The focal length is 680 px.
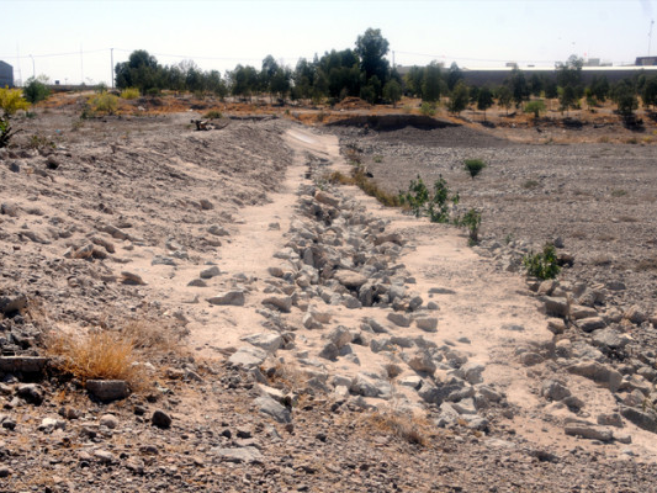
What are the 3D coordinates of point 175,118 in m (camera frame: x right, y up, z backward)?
(-9.60, 8.02, -42.69)

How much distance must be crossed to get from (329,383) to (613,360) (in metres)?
4.47

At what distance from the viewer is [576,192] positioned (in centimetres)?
2391

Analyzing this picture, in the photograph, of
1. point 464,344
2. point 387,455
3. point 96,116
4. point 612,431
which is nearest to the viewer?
point 387,455

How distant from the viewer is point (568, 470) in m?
5.56

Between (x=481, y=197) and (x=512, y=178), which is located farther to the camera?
(x=512, y=178)

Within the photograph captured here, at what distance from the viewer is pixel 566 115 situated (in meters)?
66.2

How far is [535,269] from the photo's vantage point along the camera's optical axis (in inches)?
465

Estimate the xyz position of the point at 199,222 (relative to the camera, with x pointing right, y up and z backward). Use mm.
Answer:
(-2476, 460, -13002)

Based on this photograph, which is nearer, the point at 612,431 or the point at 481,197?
the point at 612,431

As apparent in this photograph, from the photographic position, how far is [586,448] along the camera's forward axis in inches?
241

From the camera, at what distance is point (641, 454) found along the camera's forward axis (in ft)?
20.1

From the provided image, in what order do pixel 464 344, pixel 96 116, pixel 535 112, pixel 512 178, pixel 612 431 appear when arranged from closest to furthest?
1. pixel 612 431
2. pixel 464 344
3. pixel 512 178
4. pixel 96 116
5. pixel 535 112

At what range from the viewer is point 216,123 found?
34.8 meters

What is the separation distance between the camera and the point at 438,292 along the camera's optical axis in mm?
10834

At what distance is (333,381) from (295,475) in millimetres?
2062

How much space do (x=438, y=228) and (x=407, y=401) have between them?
10176 millimetres

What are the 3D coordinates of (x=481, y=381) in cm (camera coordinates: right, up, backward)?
(167, -148, -739)

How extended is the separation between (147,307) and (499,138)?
143 ft

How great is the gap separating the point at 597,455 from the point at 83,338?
4.54 meters

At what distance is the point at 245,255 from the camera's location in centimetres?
1112

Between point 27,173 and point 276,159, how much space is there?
16.9m

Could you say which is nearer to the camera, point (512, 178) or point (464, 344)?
point (464, 344)
